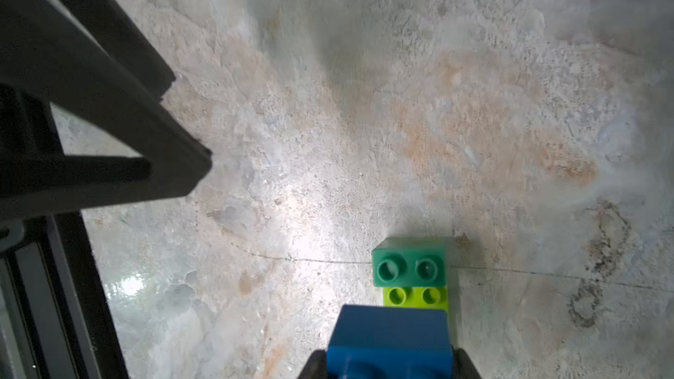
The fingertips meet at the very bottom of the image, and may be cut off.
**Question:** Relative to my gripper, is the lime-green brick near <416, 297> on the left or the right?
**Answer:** Going by the photo, right.

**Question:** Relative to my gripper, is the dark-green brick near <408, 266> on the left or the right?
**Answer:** Going by the photo, right.

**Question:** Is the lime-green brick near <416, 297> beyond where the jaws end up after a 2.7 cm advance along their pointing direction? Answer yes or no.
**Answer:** Yes

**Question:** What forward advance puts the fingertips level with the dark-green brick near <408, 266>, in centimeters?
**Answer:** About 5.1 cm, forward only.

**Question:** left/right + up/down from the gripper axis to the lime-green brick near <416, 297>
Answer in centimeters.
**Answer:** The gripper should go 1.5 cm to the right and 2.1 cm down.

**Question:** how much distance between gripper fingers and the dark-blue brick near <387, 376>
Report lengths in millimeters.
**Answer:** It's 12 mm.

